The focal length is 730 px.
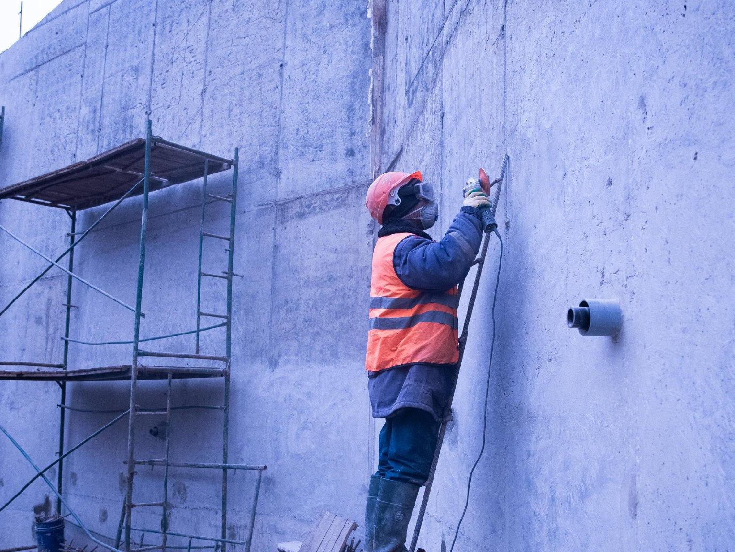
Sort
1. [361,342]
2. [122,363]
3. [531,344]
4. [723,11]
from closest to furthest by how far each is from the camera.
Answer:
1. [723,11]
2. [531,344]
3. [361,342]
4. [122,363]

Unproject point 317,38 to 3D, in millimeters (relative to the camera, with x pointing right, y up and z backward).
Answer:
(-447, 2159, -6630)

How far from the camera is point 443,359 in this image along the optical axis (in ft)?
9.46

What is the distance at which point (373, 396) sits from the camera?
9.89ft

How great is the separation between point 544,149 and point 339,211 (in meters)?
3.73

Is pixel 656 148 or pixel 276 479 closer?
pixel 656 148

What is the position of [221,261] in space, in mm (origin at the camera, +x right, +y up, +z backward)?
(-1353, 135, -6829)

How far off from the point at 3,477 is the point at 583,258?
27.5 feet

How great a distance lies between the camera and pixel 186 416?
6784 millimetres

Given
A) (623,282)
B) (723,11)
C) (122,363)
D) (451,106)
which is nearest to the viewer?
(723,11)

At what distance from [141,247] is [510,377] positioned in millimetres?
4169

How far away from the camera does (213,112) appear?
732 cm

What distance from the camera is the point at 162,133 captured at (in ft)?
25.5

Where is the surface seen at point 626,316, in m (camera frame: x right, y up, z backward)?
(0.68, -0.11, -1.88)

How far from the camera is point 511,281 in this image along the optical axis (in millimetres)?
2830

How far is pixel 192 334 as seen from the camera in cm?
703

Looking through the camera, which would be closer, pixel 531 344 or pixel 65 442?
pixel 531 344

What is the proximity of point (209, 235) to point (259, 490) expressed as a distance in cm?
222

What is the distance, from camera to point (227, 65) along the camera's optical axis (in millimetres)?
7293

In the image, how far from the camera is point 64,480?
25.9 ft

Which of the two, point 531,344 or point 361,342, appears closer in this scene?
point 531,344

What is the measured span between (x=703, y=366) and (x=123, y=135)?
764 centimetres

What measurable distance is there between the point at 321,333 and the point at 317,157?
1553 millimetres
